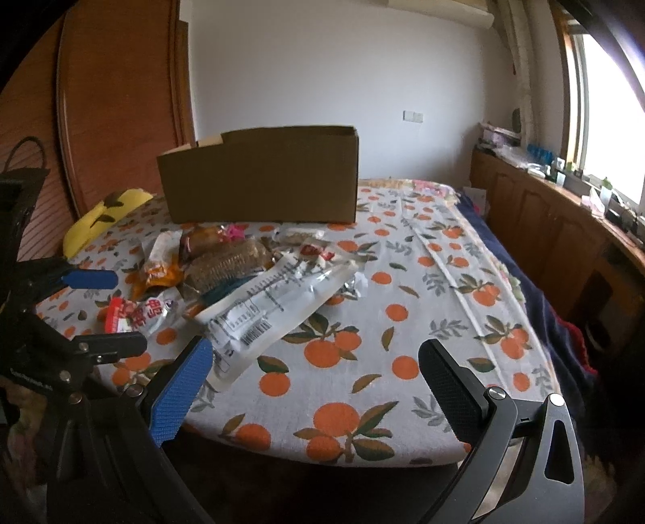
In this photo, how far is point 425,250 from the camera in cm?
28.6

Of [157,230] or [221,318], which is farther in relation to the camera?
[157,230]

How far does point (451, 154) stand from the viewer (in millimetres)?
1790

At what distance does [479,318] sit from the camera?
190 millimetres

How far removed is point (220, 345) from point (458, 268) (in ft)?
0.840

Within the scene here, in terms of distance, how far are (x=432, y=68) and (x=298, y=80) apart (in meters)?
1.135

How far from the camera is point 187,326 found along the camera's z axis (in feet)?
0.636

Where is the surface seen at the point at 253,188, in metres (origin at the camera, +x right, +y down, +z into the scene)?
(-0.086, -0.108, 0.325)

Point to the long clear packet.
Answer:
[270, 302]

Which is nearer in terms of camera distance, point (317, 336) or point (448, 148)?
point (317, 336)

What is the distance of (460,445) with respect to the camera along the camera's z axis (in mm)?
104

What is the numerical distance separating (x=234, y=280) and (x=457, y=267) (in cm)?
24.3

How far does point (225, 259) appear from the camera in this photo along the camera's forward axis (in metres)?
0.226

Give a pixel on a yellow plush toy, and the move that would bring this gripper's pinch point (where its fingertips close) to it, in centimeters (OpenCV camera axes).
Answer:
(105, 214), offset (-66.6, -20.3, 42.9)

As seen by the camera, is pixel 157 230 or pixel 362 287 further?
pixel 157 230

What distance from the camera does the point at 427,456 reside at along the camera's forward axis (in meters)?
0.105

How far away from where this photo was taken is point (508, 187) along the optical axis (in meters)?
1.261

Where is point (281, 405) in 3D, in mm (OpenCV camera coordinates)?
(-22, 88, 139)

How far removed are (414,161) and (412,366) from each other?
2151mm
